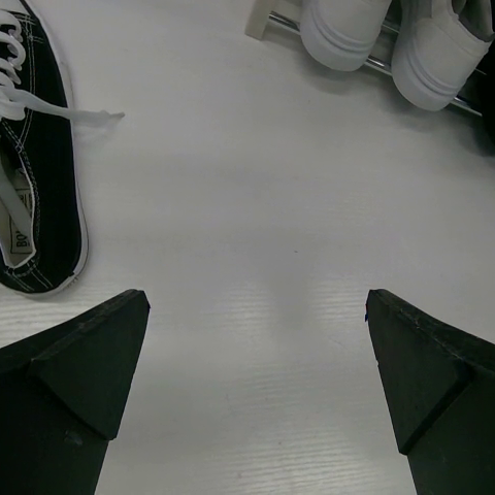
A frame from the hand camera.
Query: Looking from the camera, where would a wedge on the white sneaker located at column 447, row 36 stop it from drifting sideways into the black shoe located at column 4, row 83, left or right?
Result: Left.
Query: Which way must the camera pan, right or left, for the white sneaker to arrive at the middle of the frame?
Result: Right.
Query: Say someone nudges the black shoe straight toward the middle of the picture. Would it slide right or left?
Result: Right.
